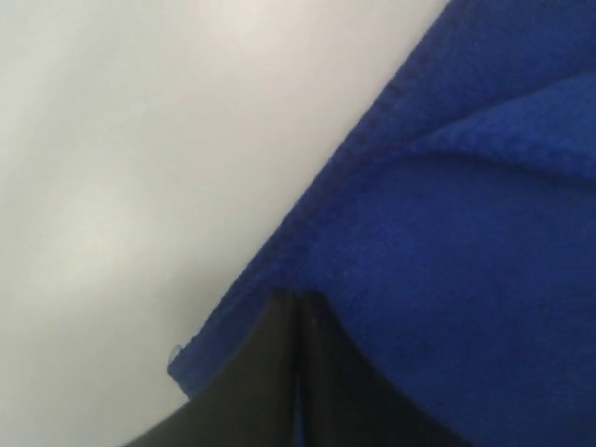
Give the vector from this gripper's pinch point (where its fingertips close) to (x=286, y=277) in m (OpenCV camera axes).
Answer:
(-0.002, -0.011, 0.010)

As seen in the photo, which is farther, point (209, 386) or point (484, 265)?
point (484, 265)

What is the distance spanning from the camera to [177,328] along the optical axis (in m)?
0.151

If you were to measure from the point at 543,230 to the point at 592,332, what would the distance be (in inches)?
1.12

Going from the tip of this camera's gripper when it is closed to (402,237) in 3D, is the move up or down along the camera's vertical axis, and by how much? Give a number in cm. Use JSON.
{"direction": "up", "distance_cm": 2.3}

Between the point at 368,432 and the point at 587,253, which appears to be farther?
the point at 587,253

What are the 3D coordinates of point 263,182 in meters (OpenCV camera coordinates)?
(-0.010, -0.007, 0.137)

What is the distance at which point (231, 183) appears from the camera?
140 mm

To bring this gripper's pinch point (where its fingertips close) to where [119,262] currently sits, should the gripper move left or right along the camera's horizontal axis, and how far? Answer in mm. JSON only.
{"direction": "left", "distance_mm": 58}

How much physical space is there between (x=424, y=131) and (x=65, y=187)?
4.60 inches

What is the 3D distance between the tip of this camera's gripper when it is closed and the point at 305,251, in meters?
0.021

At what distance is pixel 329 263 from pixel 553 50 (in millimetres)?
76

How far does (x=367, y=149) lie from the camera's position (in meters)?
0.123

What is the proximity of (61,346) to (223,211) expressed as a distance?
8.0 centimetres

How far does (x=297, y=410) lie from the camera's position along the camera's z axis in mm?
105

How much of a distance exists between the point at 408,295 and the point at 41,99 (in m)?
0.131

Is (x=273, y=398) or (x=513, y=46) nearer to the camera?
(x=273, y=398)

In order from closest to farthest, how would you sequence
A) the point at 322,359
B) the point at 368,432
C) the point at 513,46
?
the point at 368,432 < the point at 322,359 < the point at 513,46

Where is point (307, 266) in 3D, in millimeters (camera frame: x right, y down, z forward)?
(3, 17, 128)

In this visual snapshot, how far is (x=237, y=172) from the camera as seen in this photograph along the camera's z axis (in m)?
0.139

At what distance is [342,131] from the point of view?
129mm

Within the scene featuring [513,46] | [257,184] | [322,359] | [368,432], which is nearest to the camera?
[368,432]

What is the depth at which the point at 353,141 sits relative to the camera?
0.125 metres

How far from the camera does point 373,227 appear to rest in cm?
12.5

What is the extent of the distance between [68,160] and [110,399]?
83mm

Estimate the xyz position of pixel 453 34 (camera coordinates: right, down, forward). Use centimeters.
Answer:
(3.9, -4.2, 11.4)

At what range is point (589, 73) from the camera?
4.30 inches
